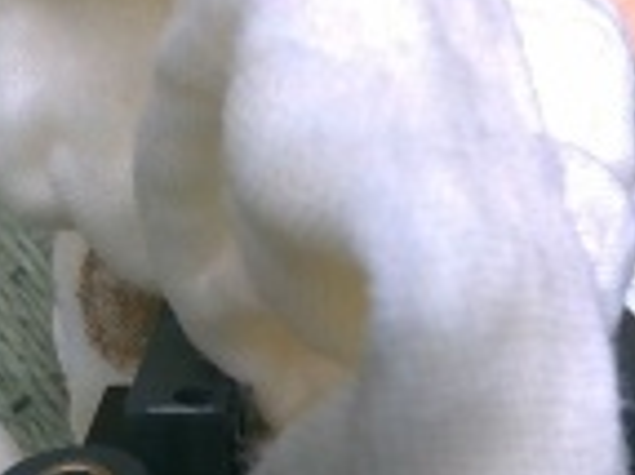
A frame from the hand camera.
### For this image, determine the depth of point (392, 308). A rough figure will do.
~7 cm

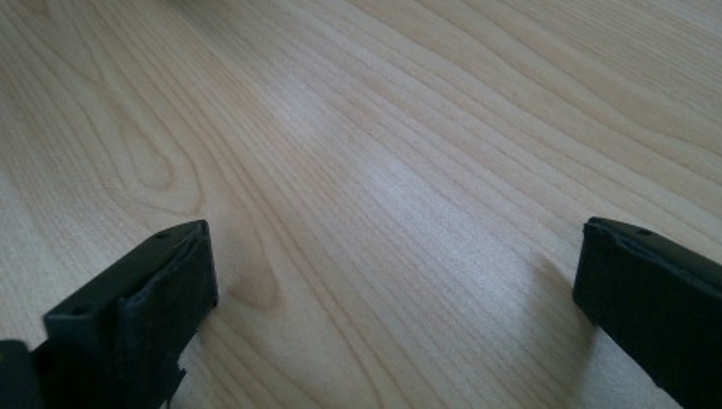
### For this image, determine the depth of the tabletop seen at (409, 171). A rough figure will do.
~11 cm

